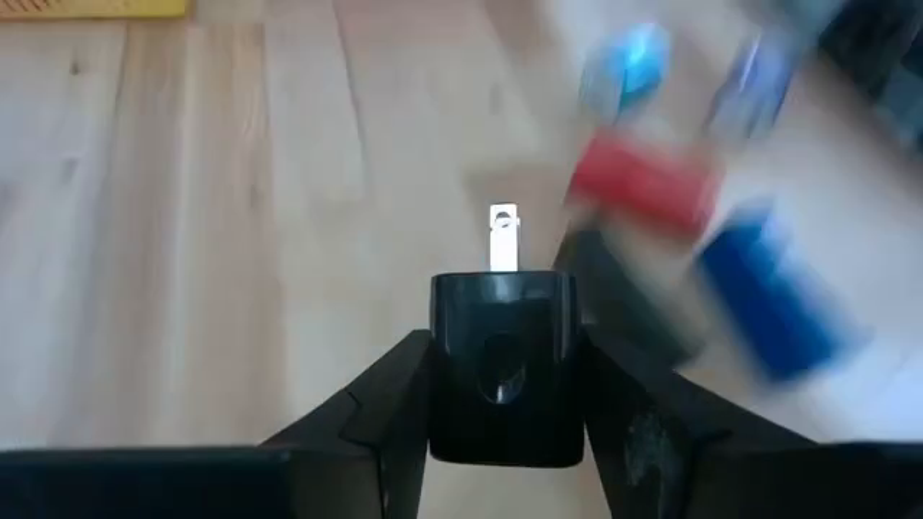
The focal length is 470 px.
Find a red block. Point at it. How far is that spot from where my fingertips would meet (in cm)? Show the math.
Where the fingertips would meet: pixel (507, 345), depth ≈ 11.0 cm
Red block: pixel (632, 180), depth ≈ 21.2 cm
Forward = object depth - fingertip depth = 21.2 - 11.0 = 10.2 cm
Right of the fingertips ≈ 6.6 cm
Down from the fingertips ≈ -5.7 cm
Straight-line distance = √(forward² + right² + down²) = √(10.2² + 6.6² + (-5.7)²) = 13.4 cm
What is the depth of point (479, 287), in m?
0.092
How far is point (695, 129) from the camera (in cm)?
25.5
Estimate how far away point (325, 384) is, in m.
0.174
